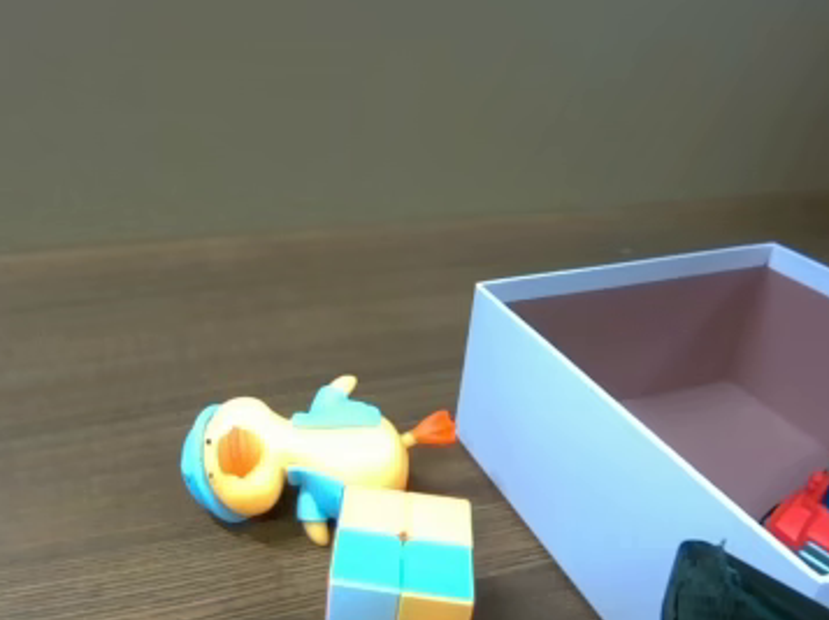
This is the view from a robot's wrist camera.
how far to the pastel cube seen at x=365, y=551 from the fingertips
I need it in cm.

18.0 centimeters.

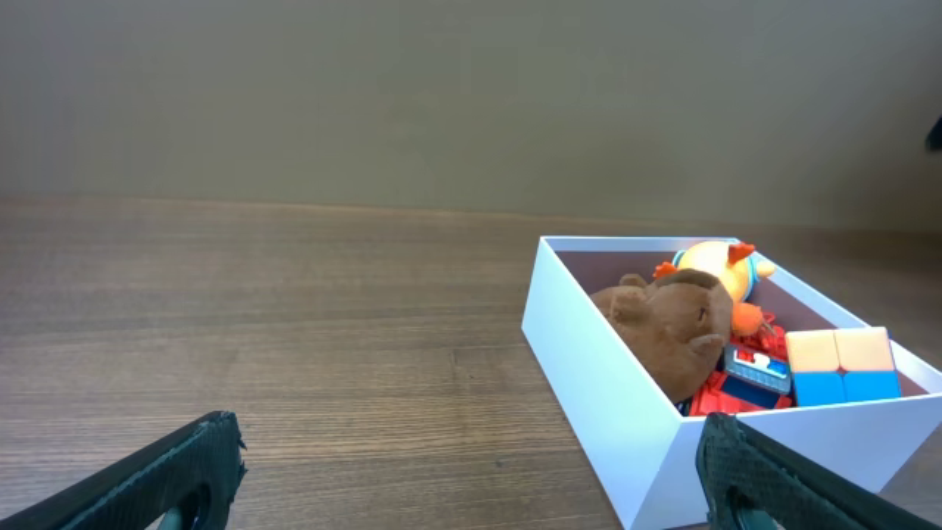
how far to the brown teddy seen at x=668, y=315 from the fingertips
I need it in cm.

24.4 centimeters.

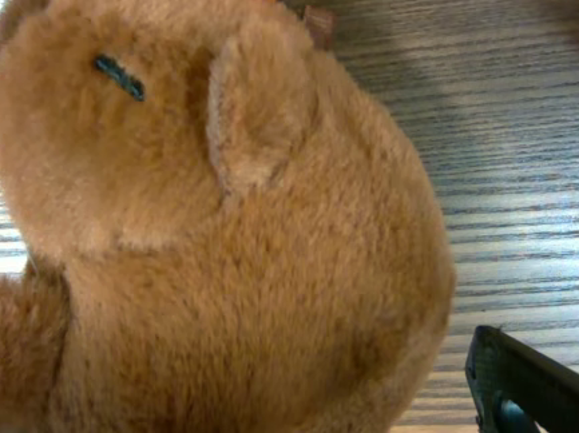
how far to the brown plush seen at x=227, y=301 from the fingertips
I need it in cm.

4.0 centimeters.

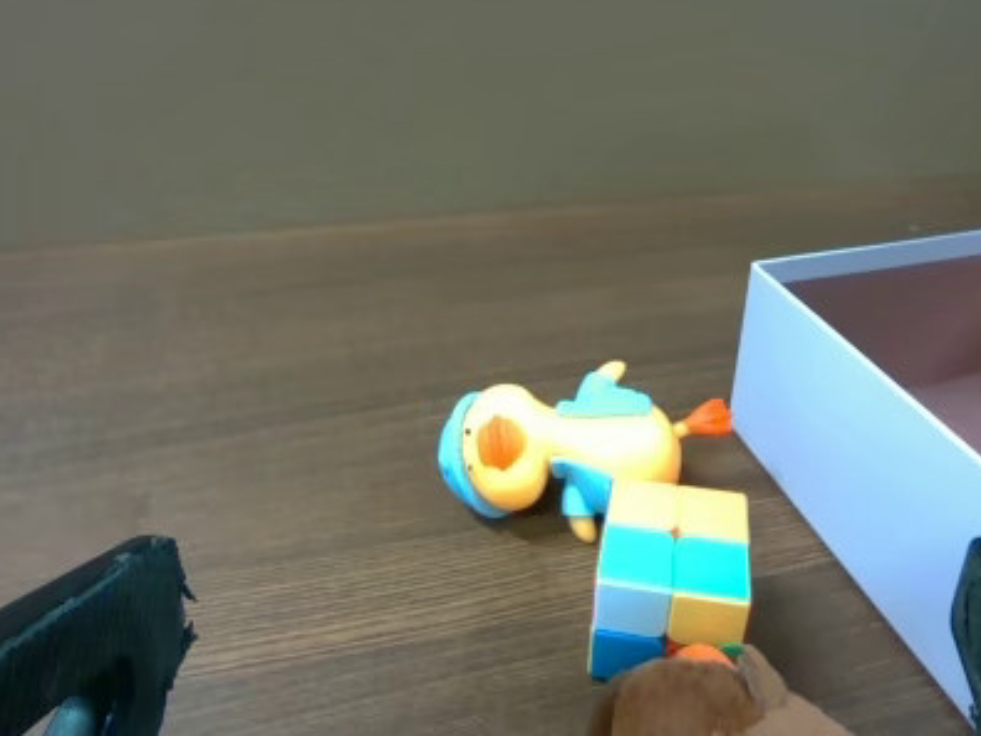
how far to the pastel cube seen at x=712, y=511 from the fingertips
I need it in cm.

20.0 centimeters.

